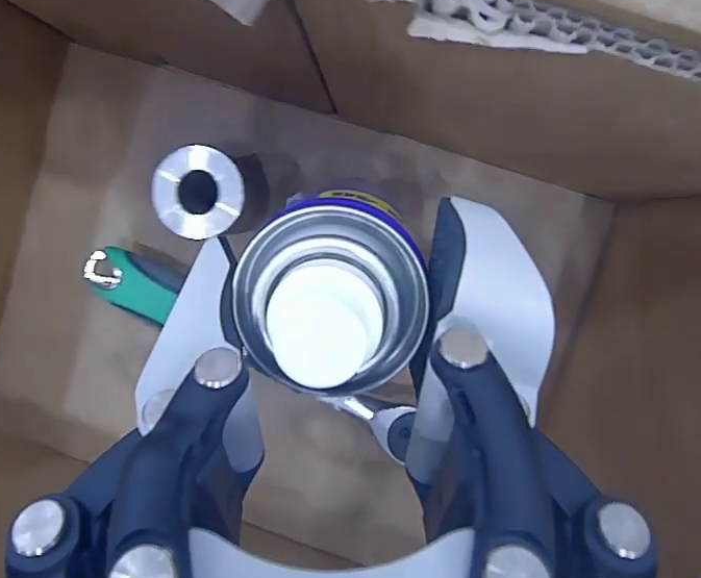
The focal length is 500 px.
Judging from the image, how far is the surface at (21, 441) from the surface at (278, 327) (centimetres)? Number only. 26.6
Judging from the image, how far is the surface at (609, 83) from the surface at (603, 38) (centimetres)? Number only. 1.9
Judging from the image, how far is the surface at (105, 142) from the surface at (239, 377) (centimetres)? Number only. 21.8
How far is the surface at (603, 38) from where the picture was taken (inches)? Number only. 3.6
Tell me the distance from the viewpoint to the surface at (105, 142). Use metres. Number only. 0.256
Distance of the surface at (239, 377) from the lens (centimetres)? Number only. 9.1
